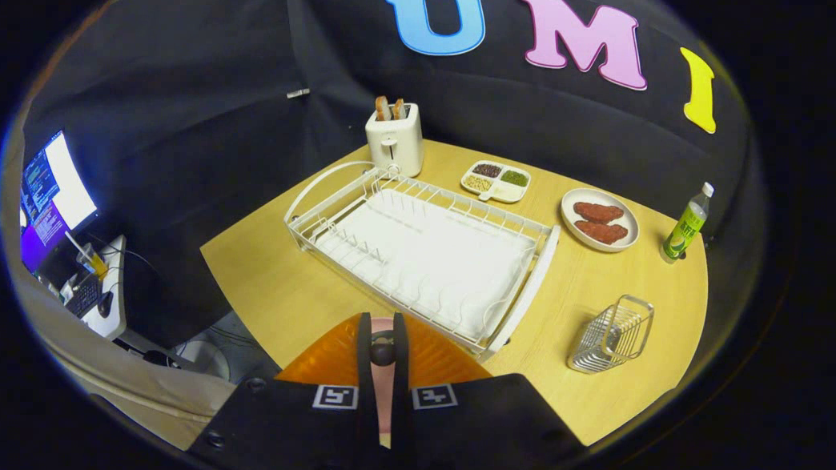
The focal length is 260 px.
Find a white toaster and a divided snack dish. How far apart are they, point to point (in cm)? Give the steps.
White toaster: pixel (395, 139), depth ≈ 56.8 cm
Divided snack dish: pixel (496, 181), depth ≈ 58.4 cm
Difference in the image plane ≈ 26.3 cm
Depth difference = 58.4 - 56.8 = 1.6 cm
Straight-line distance = sqrt(difference in the image plane^2 + depth difference^2) = sqrt(26.3^2 + 1.6^2) = 26.3 cm
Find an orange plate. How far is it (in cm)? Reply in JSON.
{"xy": [323, 359], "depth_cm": 8.8}
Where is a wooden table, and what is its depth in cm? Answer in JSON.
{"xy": [259, 275], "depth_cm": 44.5}
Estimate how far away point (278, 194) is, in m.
0.988
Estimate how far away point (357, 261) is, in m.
0.448
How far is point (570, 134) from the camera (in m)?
0.569
